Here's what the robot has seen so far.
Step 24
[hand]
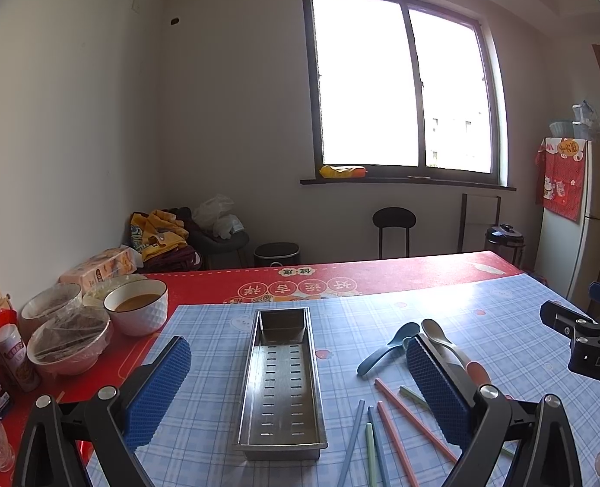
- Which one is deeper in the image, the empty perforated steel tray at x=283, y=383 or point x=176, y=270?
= point x=176, y=270
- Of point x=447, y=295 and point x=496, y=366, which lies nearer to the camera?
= point x=496, y=366
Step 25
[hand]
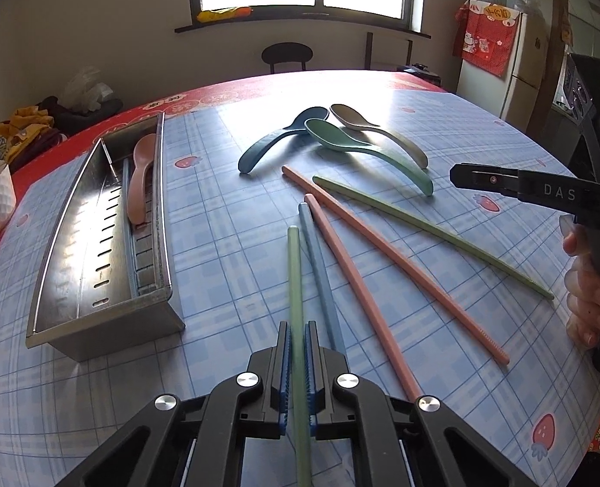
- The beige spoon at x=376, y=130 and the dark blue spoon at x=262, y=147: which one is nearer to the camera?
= dark blue spoon
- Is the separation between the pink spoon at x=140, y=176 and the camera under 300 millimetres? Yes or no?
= Yes.
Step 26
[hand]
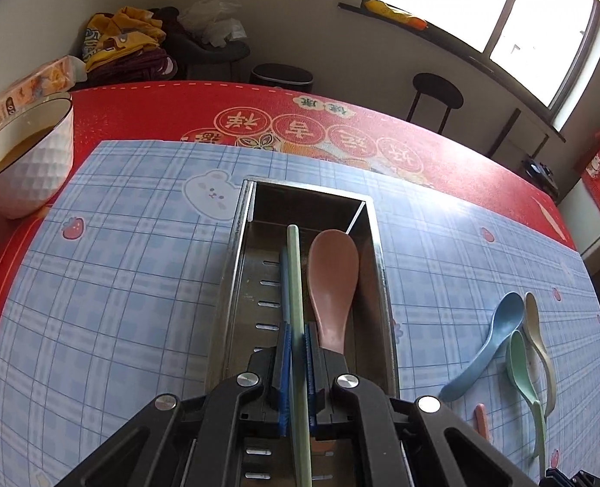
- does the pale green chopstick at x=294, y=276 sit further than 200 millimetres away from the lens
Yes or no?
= No.
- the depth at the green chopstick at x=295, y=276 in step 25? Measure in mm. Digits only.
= 149
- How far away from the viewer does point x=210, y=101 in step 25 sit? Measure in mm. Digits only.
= 413
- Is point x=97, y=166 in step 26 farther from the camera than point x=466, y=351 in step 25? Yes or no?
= Yes.
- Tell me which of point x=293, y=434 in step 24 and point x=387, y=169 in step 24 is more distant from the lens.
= point x=387, y=169 in step 24
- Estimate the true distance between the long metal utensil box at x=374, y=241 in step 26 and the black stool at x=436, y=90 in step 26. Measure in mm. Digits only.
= 1112
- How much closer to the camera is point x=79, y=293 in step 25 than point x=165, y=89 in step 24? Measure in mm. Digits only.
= 1058
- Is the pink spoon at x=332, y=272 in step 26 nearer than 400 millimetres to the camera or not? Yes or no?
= Yes.
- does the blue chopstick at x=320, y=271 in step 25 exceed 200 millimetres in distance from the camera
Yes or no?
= No.
